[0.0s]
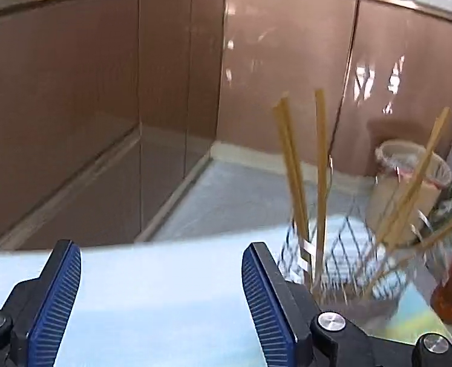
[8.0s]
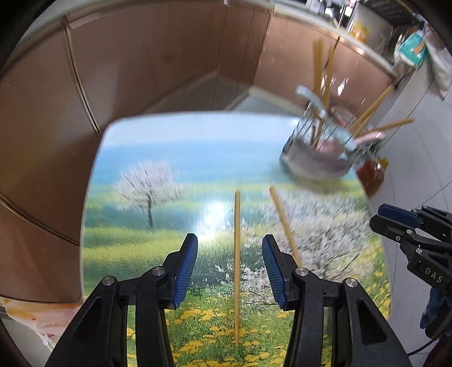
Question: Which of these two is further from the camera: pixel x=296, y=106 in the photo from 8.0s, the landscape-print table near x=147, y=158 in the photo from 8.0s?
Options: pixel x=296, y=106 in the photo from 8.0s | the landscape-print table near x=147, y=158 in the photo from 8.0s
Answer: pixel x=296, y=106 in the photo from 8.0s

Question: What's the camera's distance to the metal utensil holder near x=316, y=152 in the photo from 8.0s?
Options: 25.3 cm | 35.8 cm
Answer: 25.3 cm

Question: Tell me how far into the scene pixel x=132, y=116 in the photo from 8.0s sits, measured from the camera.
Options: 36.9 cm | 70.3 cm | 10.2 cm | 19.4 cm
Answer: 36.9 cm

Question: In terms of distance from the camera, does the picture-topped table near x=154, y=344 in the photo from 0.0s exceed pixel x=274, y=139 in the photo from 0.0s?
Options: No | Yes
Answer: No

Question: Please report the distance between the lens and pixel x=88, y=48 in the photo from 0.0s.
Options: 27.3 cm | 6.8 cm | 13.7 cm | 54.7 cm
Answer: 54.7 cm

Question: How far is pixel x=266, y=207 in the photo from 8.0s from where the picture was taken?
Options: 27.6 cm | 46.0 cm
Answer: 27.6 cm

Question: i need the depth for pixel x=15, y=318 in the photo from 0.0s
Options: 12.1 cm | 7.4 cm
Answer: 7.4 cm

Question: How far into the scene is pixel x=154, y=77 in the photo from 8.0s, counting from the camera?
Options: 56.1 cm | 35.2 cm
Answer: 35.2 cm

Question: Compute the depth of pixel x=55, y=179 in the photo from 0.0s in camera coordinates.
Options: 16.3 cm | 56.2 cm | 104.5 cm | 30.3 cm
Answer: 56.2 cm

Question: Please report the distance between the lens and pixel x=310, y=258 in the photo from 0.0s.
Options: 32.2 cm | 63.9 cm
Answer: 32.2 cm

